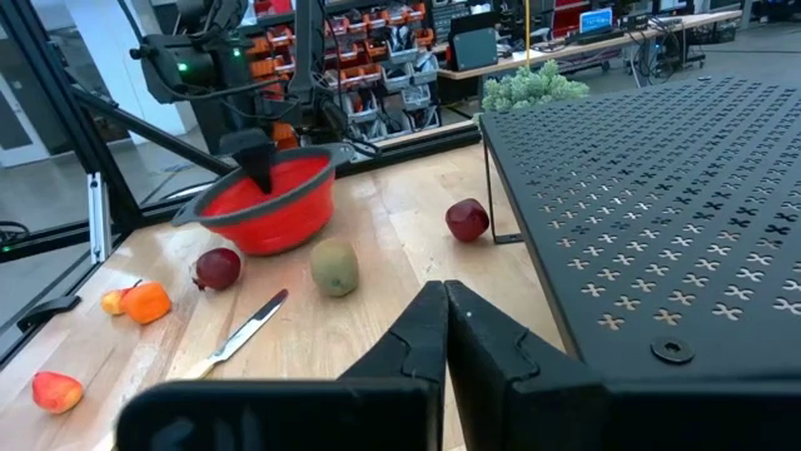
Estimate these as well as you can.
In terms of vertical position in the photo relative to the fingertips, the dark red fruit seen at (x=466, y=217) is further up.
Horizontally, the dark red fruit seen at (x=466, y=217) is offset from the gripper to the right.
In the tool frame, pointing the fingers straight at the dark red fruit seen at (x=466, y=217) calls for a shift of 5.6 centimetres to the right and 8.3 centimetres down.
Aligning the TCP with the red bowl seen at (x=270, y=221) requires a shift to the left.
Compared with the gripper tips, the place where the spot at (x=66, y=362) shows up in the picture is lower.
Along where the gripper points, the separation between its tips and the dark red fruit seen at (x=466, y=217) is 30.8 centimetres.
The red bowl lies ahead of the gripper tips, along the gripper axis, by 34.8 centimetres.
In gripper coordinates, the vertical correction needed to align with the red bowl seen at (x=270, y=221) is 10.2 centimetres down.
